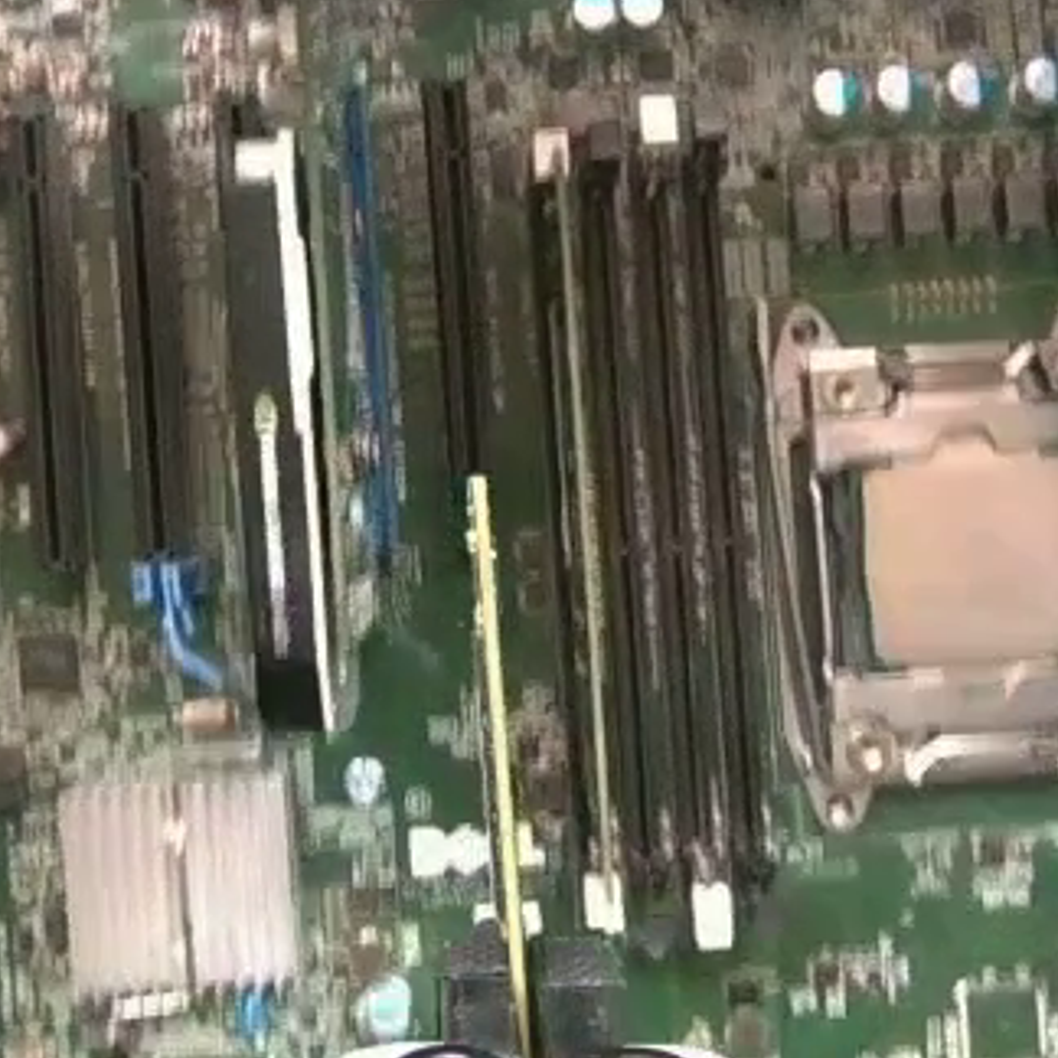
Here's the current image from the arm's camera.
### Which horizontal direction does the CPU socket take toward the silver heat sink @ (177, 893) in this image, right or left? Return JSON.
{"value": "left"}

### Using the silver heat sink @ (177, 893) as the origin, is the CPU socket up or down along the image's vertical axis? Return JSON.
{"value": "up"}

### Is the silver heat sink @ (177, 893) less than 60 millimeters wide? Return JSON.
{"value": true}

